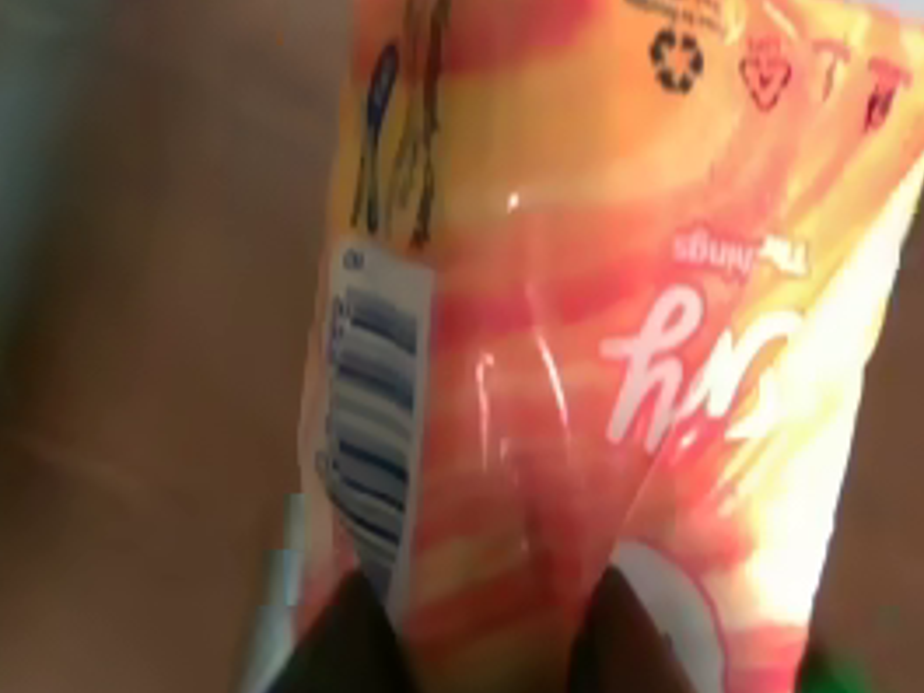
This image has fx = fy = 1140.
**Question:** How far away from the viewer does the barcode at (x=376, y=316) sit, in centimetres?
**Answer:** 8.2 centimetres

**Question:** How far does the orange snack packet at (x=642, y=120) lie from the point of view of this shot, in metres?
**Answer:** 0.077 metres

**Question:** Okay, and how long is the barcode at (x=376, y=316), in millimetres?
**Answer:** 24 millimetres

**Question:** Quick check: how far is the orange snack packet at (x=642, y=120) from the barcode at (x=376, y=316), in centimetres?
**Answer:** 2.3 centimetres

